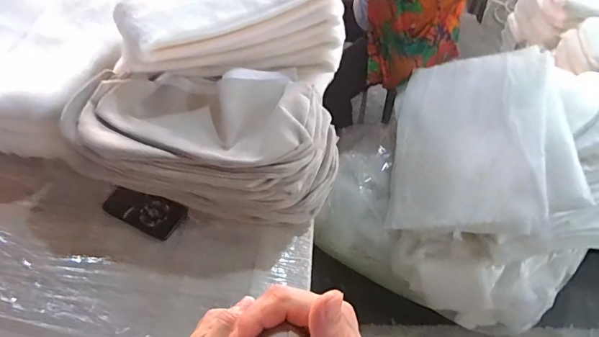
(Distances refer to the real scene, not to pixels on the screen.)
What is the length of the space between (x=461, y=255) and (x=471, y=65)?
0.615m

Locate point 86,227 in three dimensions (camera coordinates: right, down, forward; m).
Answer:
(-0.433, 0.119, 0.855)

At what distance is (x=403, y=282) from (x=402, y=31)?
0.829 meters

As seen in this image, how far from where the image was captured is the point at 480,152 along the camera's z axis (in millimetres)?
1094

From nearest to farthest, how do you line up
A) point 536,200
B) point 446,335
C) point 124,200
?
point 124,200 < point 536,200 < point 446,335

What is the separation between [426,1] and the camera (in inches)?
53.79

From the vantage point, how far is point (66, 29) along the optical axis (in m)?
0.992

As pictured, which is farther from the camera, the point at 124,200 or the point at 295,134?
the point at 124,200

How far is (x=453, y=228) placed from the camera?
1.103 metres

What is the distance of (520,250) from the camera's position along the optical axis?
1.149 m

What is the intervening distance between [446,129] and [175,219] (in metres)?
0.784

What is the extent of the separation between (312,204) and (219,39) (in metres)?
0.390

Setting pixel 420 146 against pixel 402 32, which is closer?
pixel 420 146

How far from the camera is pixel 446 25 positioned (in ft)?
4.647

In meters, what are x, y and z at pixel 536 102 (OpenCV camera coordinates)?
(0.630, -0.175, 1.120)

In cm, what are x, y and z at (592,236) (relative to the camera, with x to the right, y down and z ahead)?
(81.0, 18.8, 116.4)

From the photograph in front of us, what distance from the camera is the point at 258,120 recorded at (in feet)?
2.672

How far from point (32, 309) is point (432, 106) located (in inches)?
43.92

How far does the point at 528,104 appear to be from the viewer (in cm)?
111.9

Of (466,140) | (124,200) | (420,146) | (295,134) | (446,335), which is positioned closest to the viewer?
(295,134)

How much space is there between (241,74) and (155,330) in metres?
0.506

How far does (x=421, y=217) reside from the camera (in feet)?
3.806
